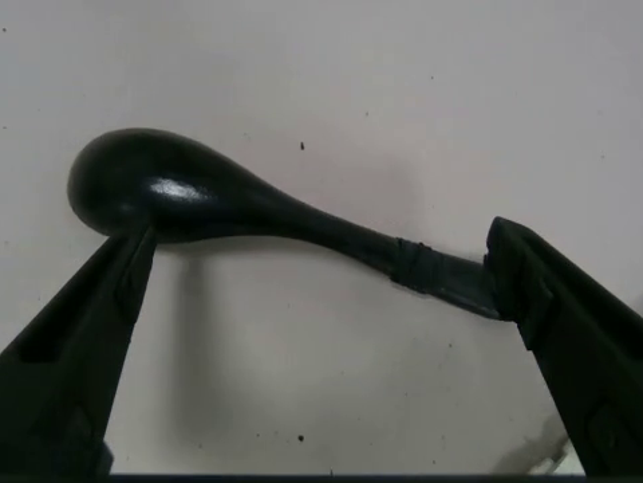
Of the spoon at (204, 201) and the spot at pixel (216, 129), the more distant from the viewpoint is the spot at pixel (216, 129).
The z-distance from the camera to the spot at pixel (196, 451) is 14 cm.
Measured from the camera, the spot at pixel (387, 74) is 18 cm away.
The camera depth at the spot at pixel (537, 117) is 19 cm.
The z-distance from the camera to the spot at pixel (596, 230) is 19 cm.
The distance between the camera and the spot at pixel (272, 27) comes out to 17 cm.
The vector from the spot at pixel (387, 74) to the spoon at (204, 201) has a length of 10 cm.
